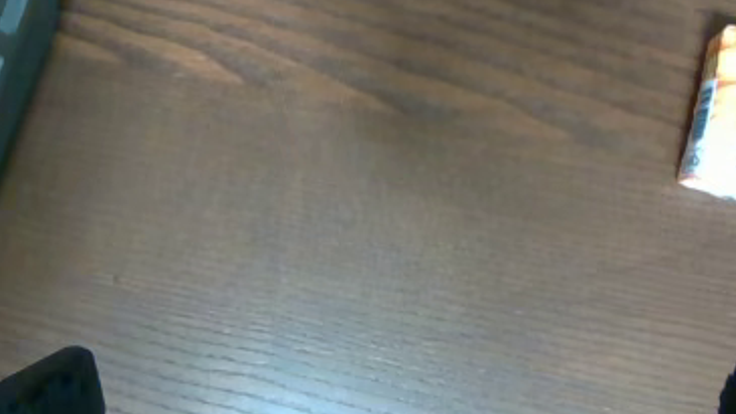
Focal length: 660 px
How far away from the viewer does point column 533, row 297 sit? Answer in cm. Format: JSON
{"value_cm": 31.0}
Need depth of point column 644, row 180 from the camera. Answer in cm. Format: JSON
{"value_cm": 31.0}
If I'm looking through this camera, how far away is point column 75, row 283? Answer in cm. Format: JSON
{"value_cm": 32.4}
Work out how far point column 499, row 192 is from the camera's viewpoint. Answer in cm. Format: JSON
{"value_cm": 31.4}
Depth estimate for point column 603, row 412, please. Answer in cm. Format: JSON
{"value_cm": 30.5}
